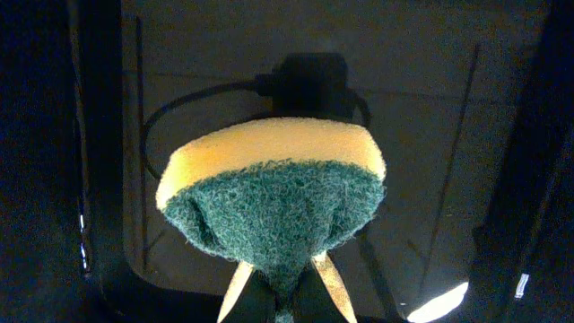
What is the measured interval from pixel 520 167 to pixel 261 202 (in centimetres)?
10.1

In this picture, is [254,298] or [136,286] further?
[136,286]

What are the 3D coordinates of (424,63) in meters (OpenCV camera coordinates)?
(0.048, -0.035, 0.101)

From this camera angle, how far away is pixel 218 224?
7.4 centimetres

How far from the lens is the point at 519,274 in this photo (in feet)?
0.379

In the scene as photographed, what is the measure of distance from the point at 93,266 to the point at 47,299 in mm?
18

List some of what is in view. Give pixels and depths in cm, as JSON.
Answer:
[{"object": "black tray", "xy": [224, 73], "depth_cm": 10.6}]

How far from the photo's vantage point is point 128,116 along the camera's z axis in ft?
0.366

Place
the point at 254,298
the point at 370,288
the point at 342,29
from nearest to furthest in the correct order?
the point at 254,298, the point at 342,29, the point at 370,288

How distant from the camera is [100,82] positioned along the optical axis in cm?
10.7

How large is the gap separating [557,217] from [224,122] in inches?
5.04

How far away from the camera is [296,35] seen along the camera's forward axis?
4.00 inches

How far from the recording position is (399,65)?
0.102m

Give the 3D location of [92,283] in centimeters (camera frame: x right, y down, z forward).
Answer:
(-8.1, 5.0, 11.9)

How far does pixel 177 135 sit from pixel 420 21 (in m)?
0.097

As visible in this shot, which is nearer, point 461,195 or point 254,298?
point 254,298

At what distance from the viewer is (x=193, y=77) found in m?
0.107

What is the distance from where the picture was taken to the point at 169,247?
12.5cm
